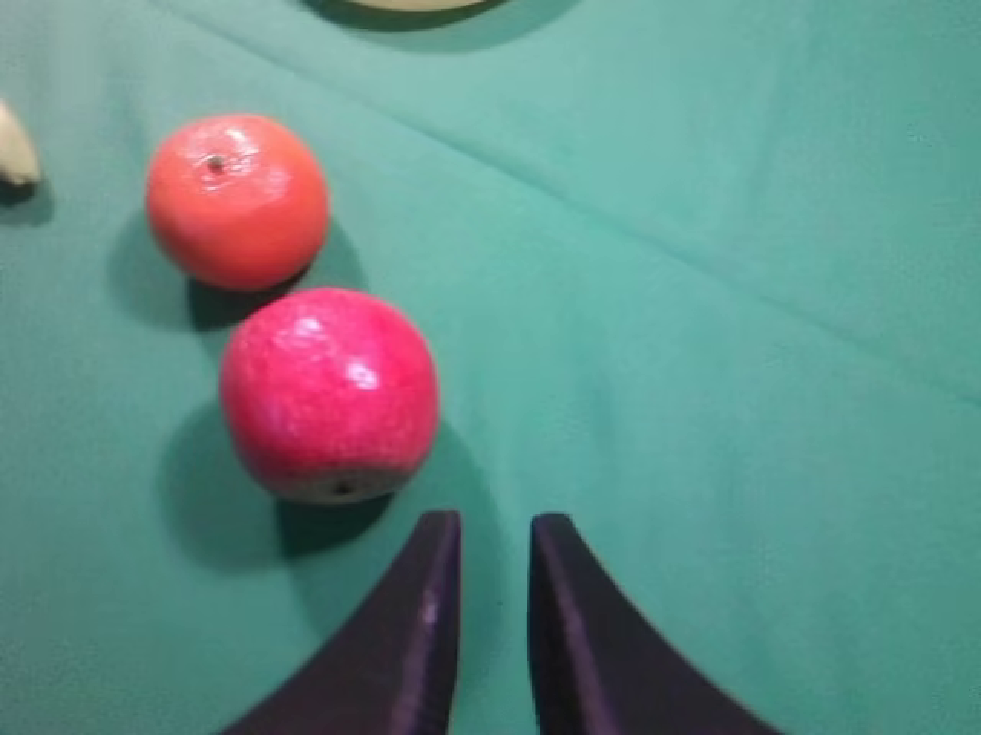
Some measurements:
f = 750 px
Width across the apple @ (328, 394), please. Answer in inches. Probably around 3.0 inches.
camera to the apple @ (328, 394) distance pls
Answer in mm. Estimated at 245 millimeters.
